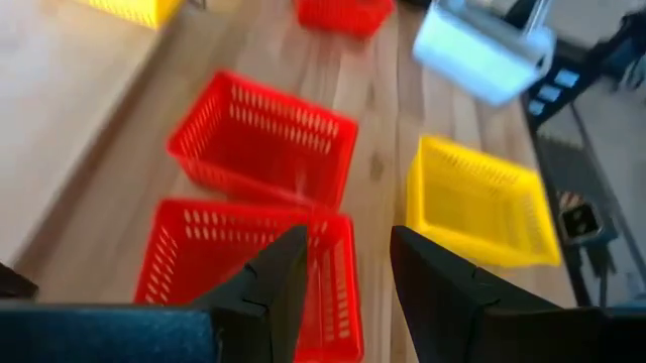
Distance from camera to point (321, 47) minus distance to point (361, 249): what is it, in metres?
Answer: 0.154 metres
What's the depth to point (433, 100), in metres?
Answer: 0.505 metres
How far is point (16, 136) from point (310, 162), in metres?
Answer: 0.252 metres
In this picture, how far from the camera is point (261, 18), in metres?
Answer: 0.479 metres
